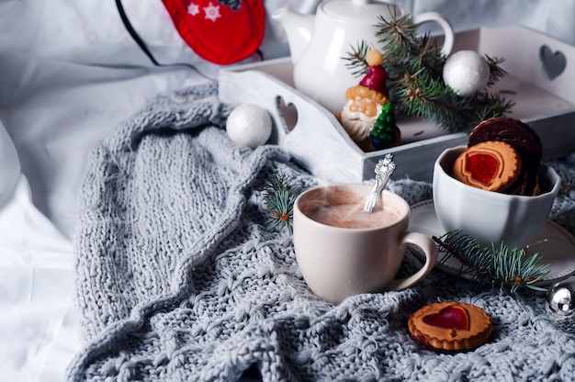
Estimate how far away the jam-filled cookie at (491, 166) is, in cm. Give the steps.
Opposite edges: (453, 166), (521, 166)
True size parallel to the image plane ≈ 6.8 cm
Size in pixels = 521 - 453 = 68 px
Focal length ≈ 730 px
Depth = focal length × true size / size in pixels = 730 × 6.8 / 68 = 73.0 cm
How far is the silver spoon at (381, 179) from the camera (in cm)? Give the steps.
Opposite edges: (392, 154), (364, 211)
True size parallel to the image plane ≈ 6.2 cm
Size in pixels = √((392 - 364)² + (211 - 154)²) = 64 px
Depth = focal length × true size / size in pixels = 730 × 6.2 / 64 = 70.7 cm
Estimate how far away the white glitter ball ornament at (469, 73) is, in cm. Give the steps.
Opposite edges: (442, 73), (490, 73)
True size parallel to the image plane ≈ 6.3 cm
Size in pixels = 490 - 442 = 48 px
Depth = focal length × true size / size in pixels = 730 × 6.3 / 48 = 95.8 cm
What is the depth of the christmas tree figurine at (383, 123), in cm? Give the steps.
Opposite edges: (386, 102), (386, 148)
True size parallel to the image plane ≈ 5.8 cm
Size in pixels = 148 - 102 = 46 px
Depth = focal length × true size / size in pixels = 730 × 5.8 / 46 = 92.0 cm
